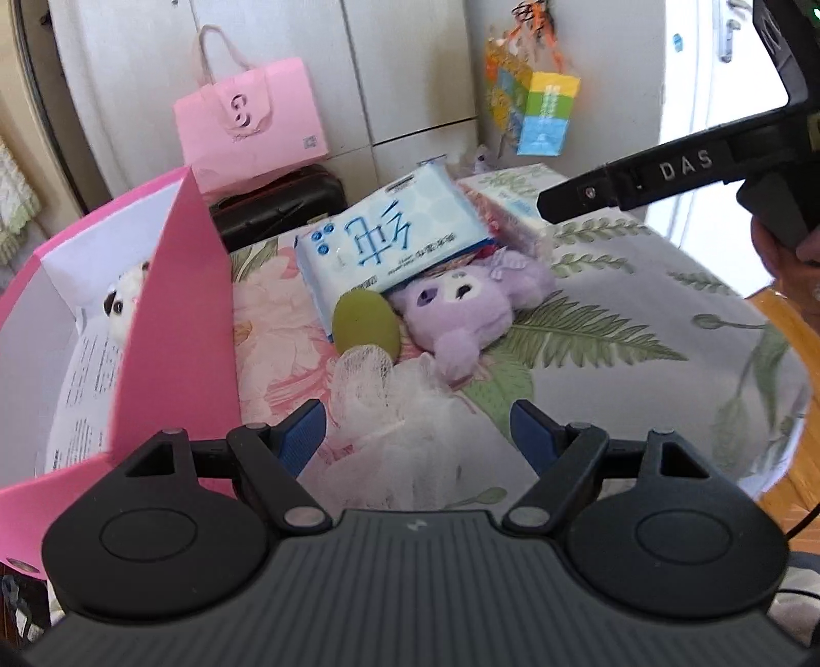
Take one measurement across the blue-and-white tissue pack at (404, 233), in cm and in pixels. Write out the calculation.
Physical span ≈ 12.3 cm
Endpoints: (309, 288), (466, 198)
Apparent span = √((466 - 309)² + (288 - 198)²) = 181 px
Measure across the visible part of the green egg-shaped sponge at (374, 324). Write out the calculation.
Physical span ≈ 4.1 cm
Endpoints: (332, 318), (401, 328)
Apparent span = √((401 - 332)² + (328 - 318)²) = 70 px
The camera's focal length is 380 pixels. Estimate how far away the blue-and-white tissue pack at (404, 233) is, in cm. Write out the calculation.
Depth = focal length × physical span / apparent span = 380 × 12.3 / 181 = 25.8 cm
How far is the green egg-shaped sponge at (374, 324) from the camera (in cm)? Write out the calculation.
Depth = focal length × physical span / apparent span = 380 × 4.1 / 70 = 22.3 cm
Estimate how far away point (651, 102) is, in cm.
48.2
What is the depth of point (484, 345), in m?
0.207
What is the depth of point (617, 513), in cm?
5.6
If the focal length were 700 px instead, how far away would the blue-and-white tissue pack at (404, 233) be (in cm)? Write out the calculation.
Depth = focal length × physical span / apparent span = 700 × 12.3 / 181 = 47.6 cm
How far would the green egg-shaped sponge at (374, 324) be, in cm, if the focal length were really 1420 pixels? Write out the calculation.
Depth = focal length × physical span / apparent span = 1420 × 4.1 / 70 = 83.2 cm
